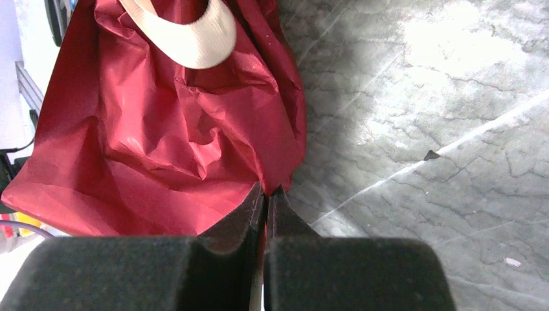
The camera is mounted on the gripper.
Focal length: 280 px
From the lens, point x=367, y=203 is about 5.5 inches away.
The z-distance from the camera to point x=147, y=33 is 4.5 inches.
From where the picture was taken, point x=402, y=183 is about 5.0 inches away.
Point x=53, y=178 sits 6.2 inches from the camera.
